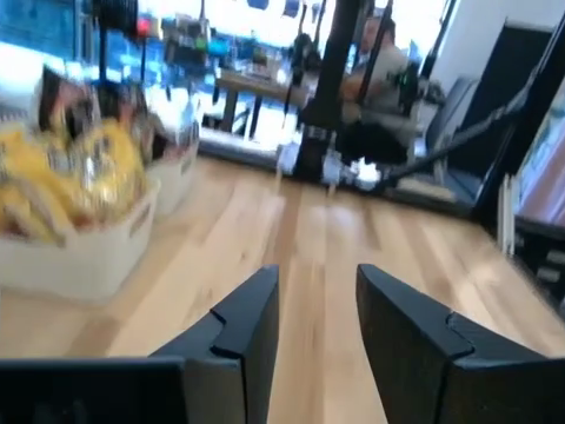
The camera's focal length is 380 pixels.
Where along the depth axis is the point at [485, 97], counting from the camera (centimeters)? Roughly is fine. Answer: 228 centimeters
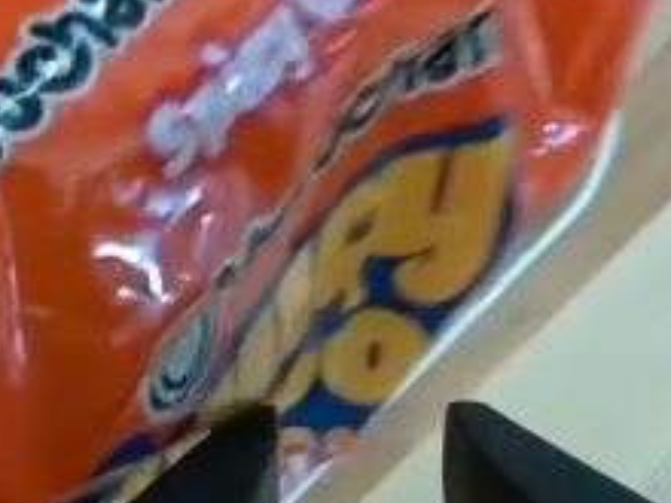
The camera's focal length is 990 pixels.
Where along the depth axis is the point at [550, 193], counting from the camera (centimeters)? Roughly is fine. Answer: 11 centimeters
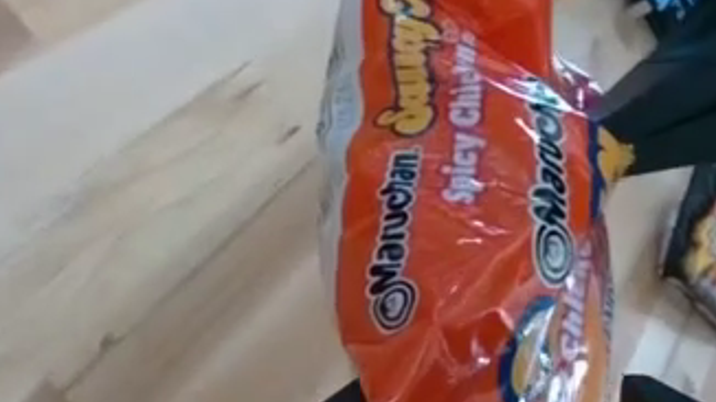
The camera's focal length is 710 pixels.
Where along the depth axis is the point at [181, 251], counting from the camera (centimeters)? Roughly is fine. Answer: 30 centimeters
